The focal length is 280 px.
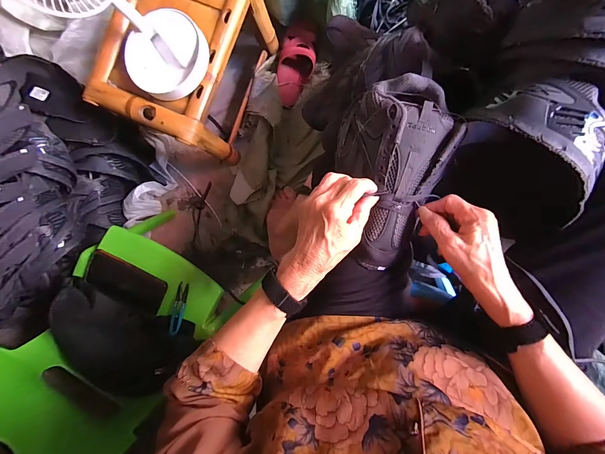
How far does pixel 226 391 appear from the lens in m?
0.315

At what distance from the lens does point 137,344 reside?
60.1 centimetres

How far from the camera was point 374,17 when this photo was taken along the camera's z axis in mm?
653

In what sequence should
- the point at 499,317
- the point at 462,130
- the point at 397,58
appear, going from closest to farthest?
the point at 499,317 < the point at 462,130 < the point at 397,58

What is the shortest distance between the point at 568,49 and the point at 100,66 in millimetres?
804

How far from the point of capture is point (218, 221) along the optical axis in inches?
32.62

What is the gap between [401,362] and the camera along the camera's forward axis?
0.960ft

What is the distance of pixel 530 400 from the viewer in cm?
29.2

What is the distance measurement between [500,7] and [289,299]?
0.448 m

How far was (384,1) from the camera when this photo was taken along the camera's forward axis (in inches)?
25.41

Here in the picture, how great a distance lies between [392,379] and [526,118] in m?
0.301

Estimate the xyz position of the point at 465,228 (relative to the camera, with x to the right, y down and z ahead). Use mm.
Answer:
(180, 1, 312)

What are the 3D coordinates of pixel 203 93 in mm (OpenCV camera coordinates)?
(-201, -272, 575)

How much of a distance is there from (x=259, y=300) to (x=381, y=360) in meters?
0.148

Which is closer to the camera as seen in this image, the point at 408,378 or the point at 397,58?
the point at 408,378

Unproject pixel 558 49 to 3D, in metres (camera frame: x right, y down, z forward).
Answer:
(0.264, -0.184, 0.292)

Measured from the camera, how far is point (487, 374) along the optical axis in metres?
0.299

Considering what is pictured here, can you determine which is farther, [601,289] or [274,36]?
[274,36]

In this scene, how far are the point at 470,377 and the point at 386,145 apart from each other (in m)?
0.268

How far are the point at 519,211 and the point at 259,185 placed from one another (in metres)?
0.558

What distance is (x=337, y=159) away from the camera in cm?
39.7

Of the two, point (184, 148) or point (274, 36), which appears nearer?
point (274, 36)

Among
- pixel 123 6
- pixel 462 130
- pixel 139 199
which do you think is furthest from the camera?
pixel 139 199
